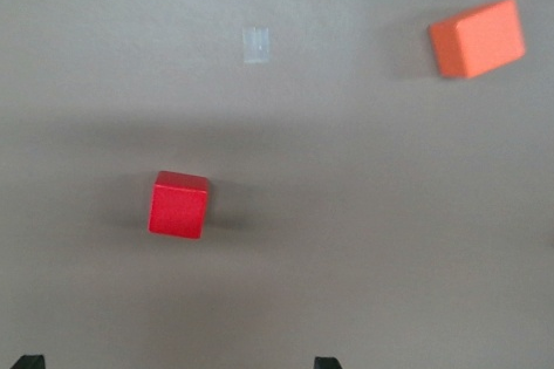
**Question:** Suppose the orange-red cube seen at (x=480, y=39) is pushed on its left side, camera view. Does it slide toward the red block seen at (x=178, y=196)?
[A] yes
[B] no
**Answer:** B

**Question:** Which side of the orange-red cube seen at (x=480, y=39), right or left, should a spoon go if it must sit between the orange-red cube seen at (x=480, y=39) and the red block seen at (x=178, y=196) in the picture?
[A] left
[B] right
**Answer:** A

